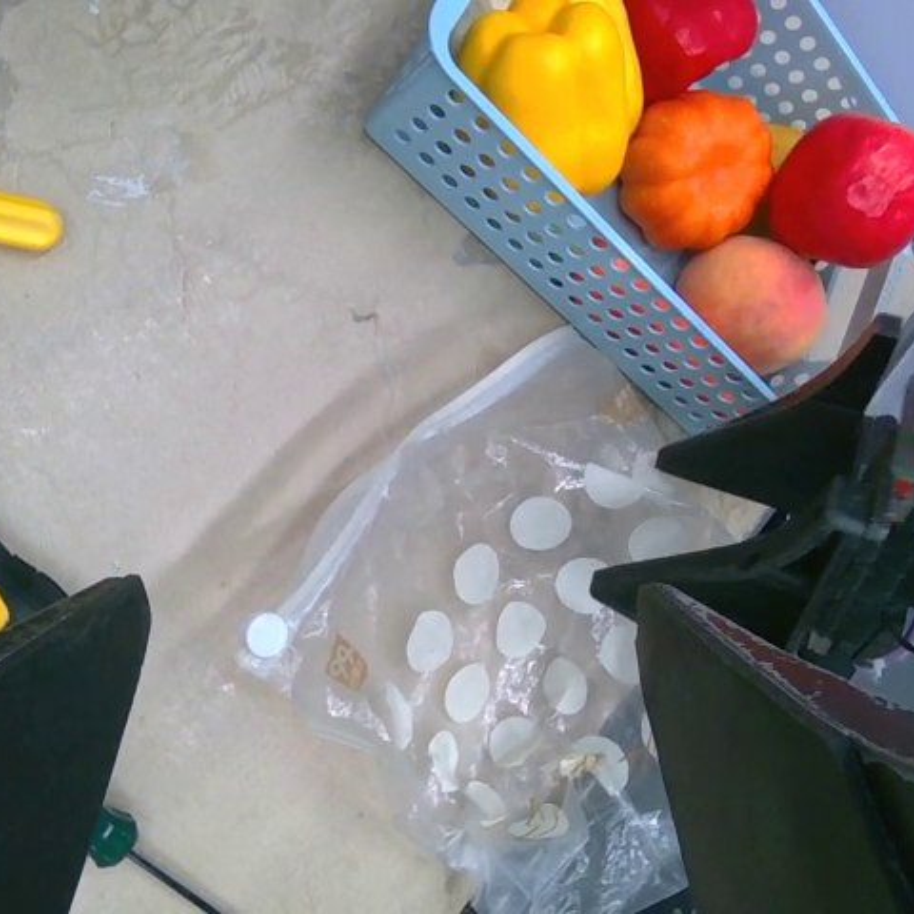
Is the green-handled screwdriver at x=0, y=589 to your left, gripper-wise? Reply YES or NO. YES.
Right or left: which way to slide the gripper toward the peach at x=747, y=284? Right.
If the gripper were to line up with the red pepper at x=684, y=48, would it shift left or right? Right.
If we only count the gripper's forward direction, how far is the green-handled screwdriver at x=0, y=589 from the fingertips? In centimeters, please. Approx. 7.2 centimeters.
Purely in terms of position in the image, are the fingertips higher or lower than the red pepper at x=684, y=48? Lower.
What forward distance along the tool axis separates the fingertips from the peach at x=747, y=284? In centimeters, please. Approx. 28.1 centimeters.
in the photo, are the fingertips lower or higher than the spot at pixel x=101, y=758 Higher.
